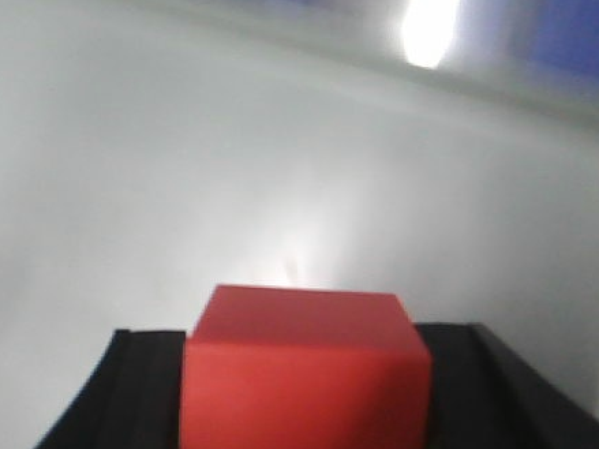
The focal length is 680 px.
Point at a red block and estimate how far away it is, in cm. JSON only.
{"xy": [302, 416], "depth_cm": 8.5}
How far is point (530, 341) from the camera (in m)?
0.22
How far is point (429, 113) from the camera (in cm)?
23.9
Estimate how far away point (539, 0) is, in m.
0.25
